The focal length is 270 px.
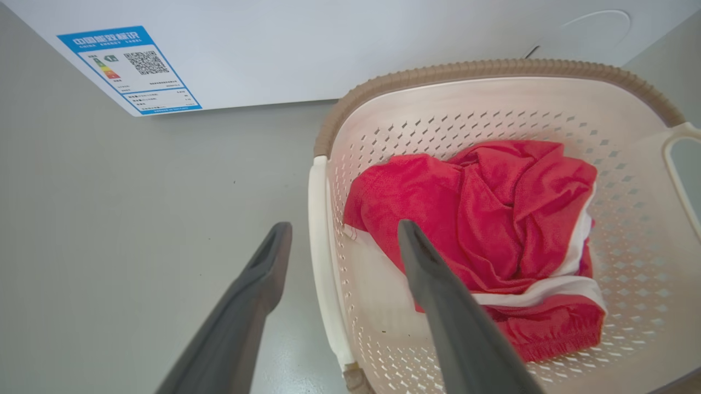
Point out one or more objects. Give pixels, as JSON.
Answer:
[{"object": "blue-edged label", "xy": [128, 68]}]

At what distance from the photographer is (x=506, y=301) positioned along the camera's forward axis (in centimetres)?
22.6
